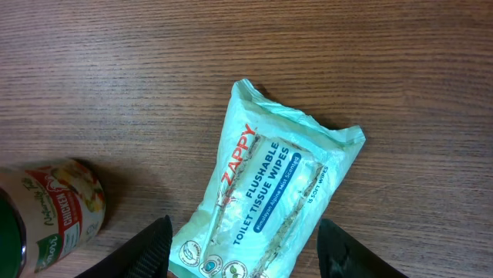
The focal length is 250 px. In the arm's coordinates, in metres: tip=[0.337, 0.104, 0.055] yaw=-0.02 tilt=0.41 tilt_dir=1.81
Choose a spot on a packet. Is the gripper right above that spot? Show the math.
Packet: at (286, 158)
Where the gripper would land: (252, 201)
Error right in the image: about 0.018 m
Error up in the image: about 0.023 m
Image right, in the arm's axes = (cos(yaw), sin(yaw)) = (cos(-0.02), sin(-0.02)) = (1.000, -0.020)
Image up, in the arm's axes = (-sin(yaw), cos(yaw)) = (0.020, 1.000)
Move = error right * image right + error up * image up = 0.018 * (1.000, -0.020) + 0.023 * (0.020, 1.000) = (0.018, 0.023) m
Target = tip + move = (0.337, 0.104) + (0.018, 0.023) = (0.355, 0.127) m
Distance to move = sqrt(0.018^2 + 0.023^2) = 0.029 m
Lined up (within 0.02 m)? 0.029 >= 0.02, so no
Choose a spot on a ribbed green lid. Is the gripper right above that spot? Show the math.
Ribbed green lid: at (12, 235)
Where the gripper would land: (252, 201)
Error right in the image: about -0.107 m
Error up in the image: about -0.010 m
Image right, in the arm's axes = (cos(yaw), sin(yaw)) = (cos(-0.02), sin(-0.02)) = (1.000, -0.020)
Image up, in the arm's axes = (-sin(yaw), cos(yaw)) = (0.020, 1.000)
Move = error right * image right + error up * image up = -0.107 * (1.000, -0.020) + (-0.010) * (0.020, 1.000) = (-0.107, -0.008) m
Target = tip + move = (0.337, 0.104) + (-0.107, -0.008) = (0.230, 0.096) m
Distance to move = sqrt((-0.107)^2 + (-0.008)^2) = 0.107 m
Lined up (within 0.02 m)? 0.107 >= 0.02, so no
